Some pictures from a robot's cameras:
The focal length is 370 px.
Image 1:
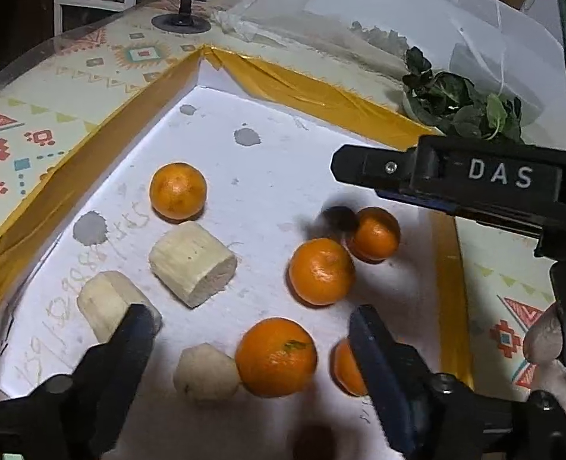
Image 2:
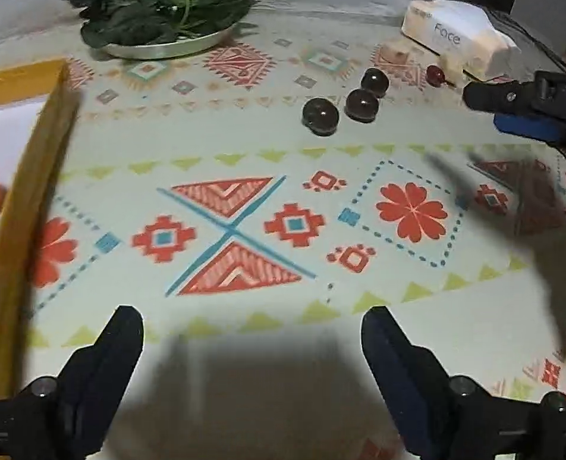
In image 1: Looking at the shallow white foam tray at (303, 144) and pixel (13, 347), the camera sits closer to pixel (13, 347).
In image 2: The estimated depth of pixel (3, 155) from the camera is 0.225m.
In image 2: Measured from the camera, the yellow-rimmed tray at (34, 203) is 0.185m away.
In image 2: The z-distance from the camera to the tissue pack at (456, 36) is 0.377m.
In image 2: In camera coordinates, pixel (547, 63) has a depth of 0.542m.
